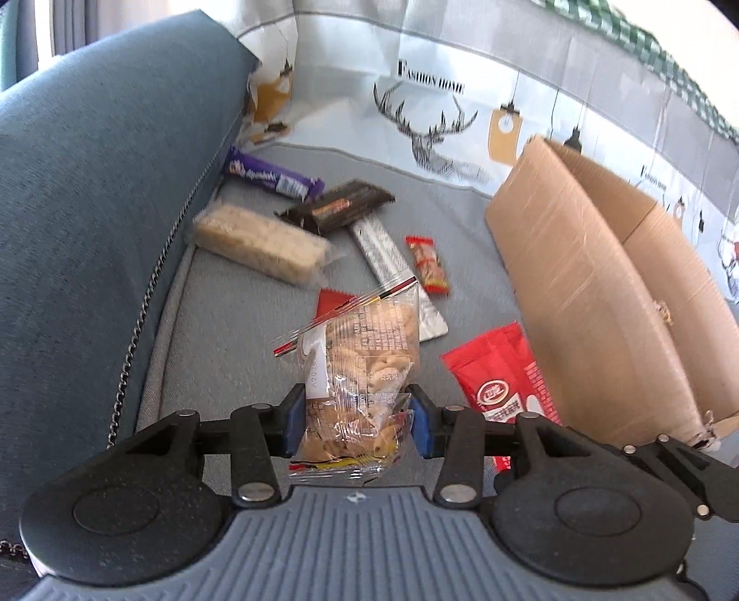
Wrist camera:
Which has the larger depth value, point <233, 247> or point <166, 322>?
=> point <233, 247>
Range to point <124, 305>?
=> Depth: 15.8 cm.
Quick one: point <450, 125> nearer the lens than point <567, 287>? (Y/N)
=> N
How far is point <124, 305> to point <299, 464>?
=> Close to 12.7 cm.
Work out how far point <299, 464> is from the camera's viewpoint.
=> About 13.8 cm from the camera.
